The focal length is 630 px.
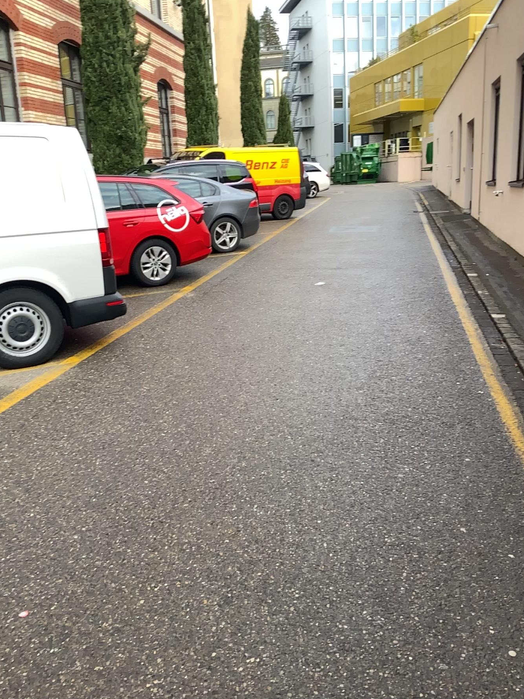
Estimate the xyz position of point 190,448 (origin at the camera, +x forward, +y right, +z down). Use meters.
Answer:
(3.53, -0.40, 0.56)

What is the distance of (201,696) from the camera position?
1899 mm

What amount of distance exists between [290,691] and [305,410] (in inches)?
87.6

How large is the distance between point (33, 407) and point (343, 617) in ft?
9.06

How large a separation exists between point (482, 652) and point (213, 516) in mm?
1251

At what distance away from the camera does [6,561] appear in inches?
101

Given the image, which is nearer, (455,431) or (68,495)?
(68,495)

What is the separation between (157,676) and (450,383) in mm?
3040

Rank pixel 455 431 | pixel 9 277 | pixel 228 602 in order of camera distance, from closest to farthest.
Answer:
pixel 228 602
pixel 455 431
pixel 9 277

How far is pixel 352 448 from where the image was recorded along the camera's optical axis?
3.51m

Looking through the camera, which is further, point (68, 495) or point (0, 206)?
point (0, 206)

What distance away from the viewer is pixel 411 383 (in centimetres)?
444

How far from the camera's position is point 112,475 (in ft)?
10.7

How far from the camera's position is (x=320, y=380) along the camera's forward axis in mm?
4547

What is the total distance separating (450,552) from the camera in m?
2.56

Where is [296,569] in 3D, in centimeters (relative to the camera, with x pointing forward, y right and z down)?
(247, 13, 86)

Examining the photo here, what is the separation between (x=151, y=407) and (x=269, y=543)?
1.73 m

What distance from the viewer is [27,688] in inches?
76.6

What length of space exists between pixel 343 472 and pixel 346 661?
1.29 metres

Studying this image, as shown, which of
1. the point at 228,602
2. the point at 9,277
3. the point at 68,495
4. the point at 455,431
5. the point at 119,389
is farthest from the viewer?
the point at 9,277

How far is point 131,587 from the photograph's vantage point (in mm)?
2385

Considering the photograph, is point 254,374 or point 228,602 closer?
point 228,602

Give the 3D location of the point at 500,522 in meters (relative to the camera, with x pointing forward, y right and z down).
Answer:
(2.77, 1.04, 0.76)
